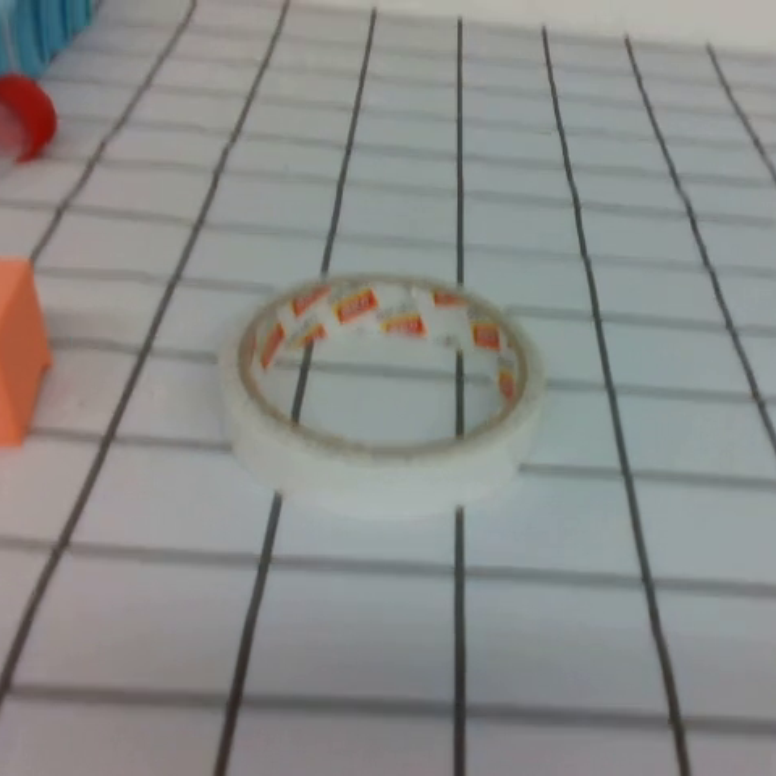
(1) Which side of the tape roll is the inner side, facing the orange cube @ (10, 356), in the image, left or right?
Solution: Left
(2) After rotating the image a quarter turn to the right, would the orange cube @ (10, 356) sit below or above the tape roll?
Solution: Above
